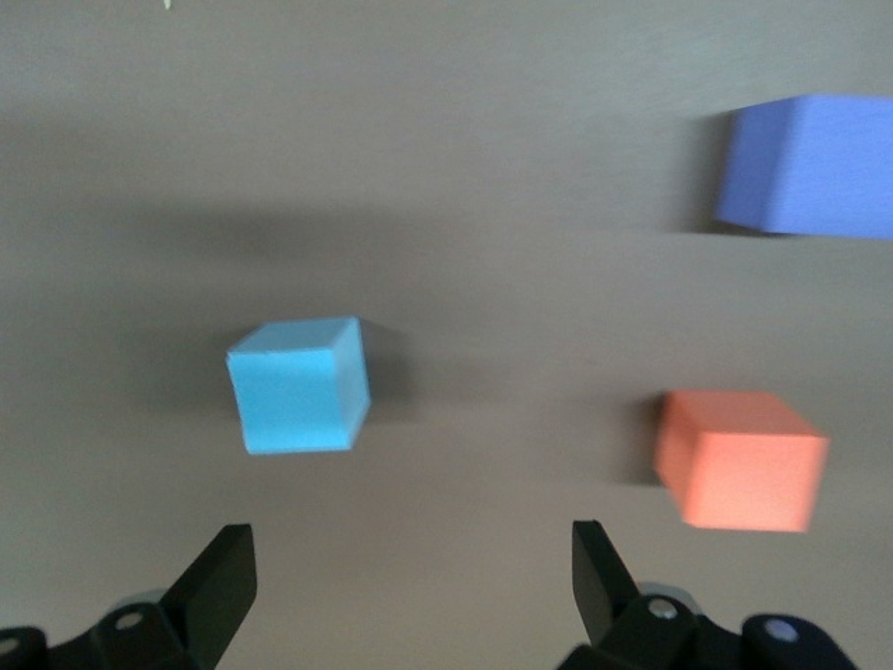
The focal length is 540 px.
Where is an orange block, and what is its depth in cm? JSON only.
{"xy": [738, 458], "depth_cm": 28.9}
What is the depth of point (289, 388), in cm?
28.3
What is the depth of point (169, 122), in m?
0.301
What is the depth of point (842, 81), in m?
0.280
